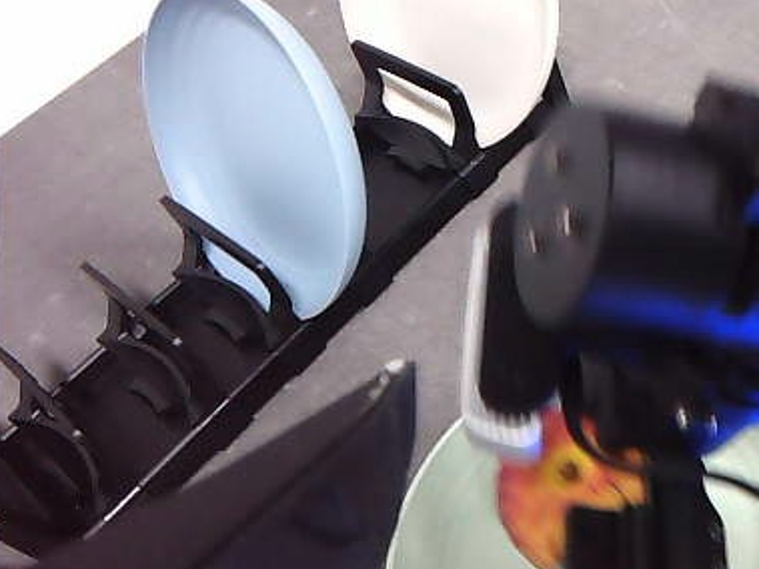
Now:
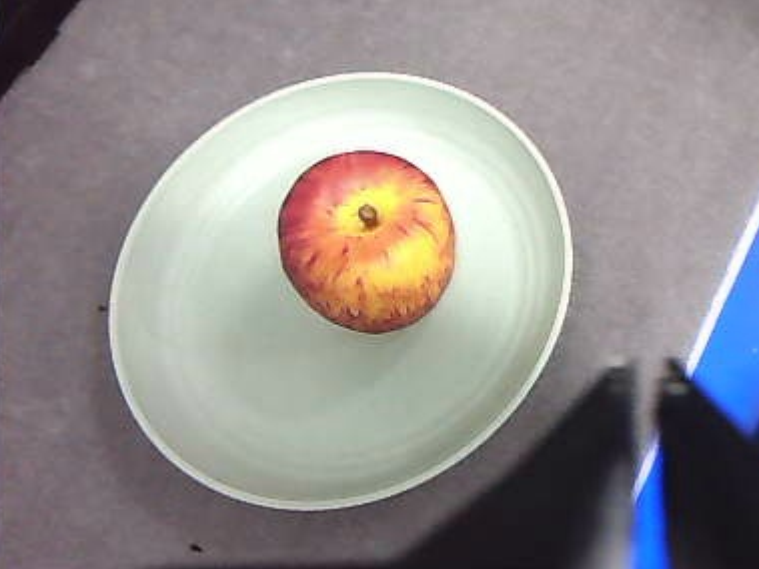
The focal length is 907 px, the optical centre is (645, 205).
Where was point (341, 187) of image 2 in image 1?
hidden
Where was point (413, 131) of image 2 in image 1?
hidden
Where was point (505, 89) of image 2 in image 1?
out of view
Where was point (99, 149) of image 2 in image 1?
hidden
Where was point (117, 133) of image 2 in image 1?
[423, 374]
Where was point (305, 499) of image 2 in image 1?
out of view
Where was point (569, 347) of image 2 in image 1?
out of view
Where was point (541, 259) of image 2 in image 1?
out of view
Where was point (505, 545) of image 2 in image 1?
on the gripper
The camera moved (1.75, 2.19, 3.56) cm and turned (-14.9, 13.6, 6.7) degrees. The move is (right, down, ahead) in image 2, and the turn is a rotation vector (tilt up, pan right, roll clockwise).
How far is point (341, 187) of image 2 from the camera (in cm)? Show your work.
Same point in image 1: hidden, so can't triangulate
Depth ≈ 38.0 cm
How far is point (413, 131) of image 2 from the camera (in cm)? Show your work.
Same point in image 1: hidden, so can't triangulate
Depth ≈ 44.0 cm
